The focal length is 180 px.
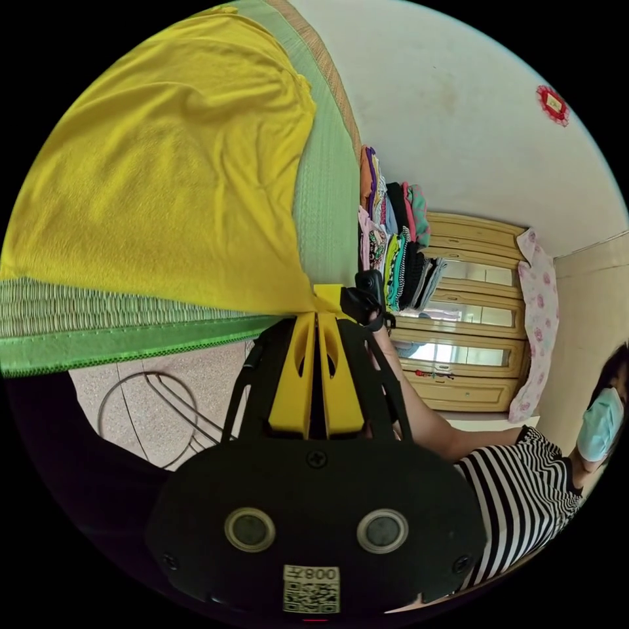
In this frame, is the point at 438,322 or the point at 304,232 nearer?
the point at 304,232

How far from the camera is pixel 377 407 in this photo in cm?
6.7

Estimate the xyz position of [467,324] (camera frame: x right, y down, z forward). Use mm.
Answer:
(1397, 27, 1360)

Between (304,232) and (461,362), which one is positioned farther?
(461,362)

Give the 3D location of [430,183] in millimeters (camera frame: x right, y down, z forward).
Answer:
(880, -1054, 1008)

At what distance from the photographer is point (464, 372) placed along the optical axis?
1.391 meters

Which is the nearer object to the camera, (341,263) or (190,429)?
(341,263)

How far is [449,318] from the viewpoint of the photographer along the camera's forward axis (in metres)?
1.429

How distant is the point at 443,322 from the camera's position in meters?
1.448

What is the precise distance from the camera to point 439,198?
116.3cm

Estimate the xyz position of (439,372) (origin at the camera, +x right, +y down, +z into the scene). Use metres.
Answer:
(1.179, 0.487, 1.481)

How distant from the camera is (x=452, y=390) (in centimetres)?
143.3

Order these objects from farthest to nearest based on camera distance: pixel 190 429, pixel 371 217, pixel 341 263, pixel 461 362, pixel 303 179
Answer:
pixel 461 362 → pixel 371 217 → pixel 190 429 → pixel 341 263 → pixel 303 179

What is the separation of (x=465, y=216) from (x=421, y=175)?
74.6 centimetres

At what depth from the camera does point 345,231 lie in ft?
1.744

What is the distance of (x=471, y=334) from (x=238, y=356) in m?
1.908

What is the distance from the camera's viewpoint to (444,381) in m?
1.463

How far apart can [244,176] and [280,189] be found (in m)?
0.064

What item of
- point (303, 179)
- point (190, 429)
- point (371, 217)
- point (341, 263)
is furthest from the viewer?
point (371, 217)

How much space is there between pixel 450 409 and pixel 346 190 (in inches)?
80.45

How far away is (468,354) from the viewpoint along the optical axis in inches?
54.31

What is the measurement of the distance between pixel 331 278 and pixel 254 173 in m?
0.305

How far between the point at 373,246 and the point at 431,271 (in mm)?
682
